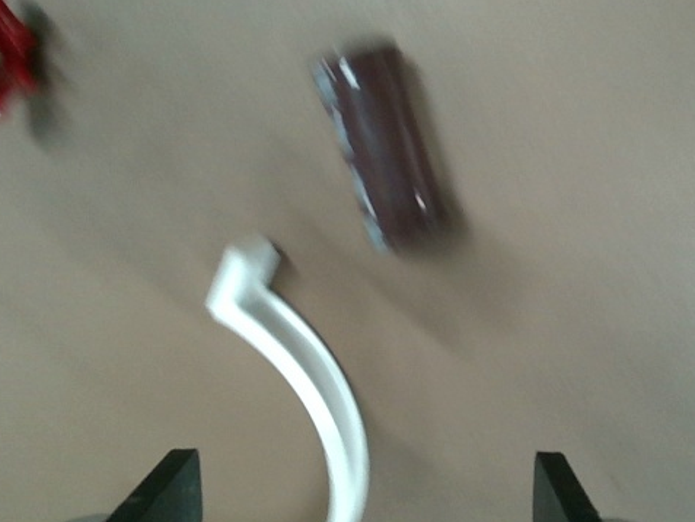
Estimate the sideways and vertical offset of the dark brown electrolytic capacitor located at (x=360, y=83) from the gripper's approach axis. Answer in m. left 0.002 m and up 0.117 m
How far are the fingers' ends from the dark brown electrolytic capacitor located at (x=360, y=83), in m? 0.119 m
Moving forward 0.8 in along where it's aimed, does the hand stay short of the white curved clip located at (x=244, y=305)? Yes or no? yes
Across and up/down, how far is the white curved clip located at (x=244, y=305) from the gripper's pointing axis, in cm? left 4.7 cm and up 4.5 cm
